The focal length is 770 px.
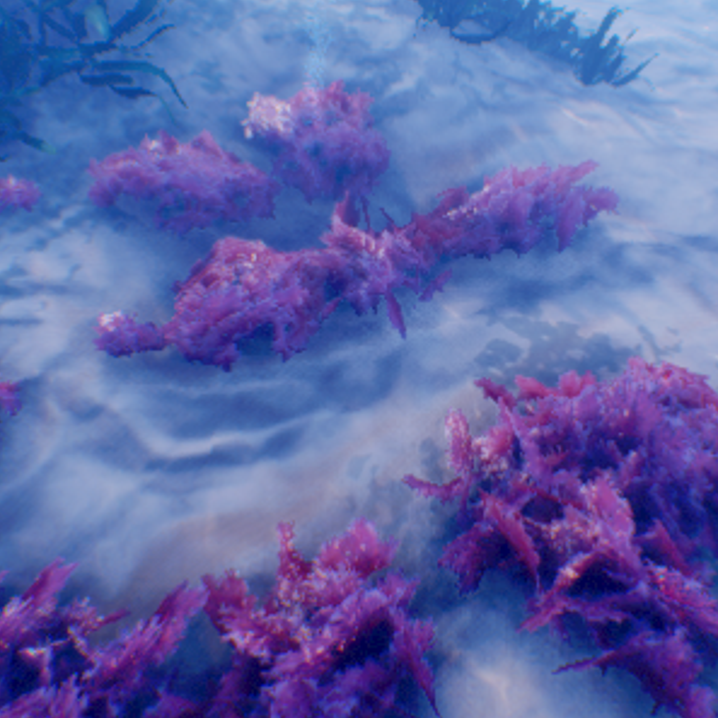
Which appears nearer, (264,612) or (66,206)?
(264,612)

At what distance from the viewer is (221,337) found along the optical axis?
18.5 ft

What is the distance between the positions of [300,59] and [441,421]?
4595mm

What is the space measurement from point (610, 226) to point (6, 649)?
5.90 m

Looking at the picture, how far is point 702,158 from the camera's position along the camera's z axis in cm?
836

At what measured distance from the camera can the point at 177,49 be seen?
25.0 feet

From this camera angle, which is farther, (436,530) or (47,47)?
(47,47)

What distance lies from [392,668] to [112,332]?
290cm

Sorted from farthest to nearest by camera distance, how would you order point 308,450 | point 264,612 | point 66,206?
point 66,206
point 308,450
point 264,612

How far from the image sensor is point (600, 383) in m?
5.23

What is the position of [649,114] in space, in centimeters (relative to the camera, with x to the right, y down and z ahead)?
(372, -313, 934)

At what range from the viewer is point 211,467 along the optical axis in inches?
202

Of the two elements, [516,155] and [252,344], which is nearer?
[252,344]

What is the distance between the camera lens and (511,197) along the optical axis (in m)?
6.75

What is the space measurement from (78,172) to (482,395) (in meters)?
3.87

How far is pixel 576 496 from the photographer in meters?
4.56

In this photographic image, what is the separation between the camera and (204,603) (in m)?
4.36

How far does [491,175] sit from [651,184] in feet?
5.77

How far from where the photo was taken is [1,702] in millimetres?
4140

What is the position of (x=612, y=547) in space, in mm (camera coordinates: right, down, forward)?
(1421, 1030, 4225)

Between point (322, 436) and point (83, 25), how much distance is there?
464 centimetres

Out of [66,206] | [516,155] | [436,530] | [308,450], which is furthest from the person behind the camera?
[516,155]

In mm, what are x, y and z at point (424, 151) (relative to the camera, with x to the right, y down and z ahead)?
(690, -2119, 7658)
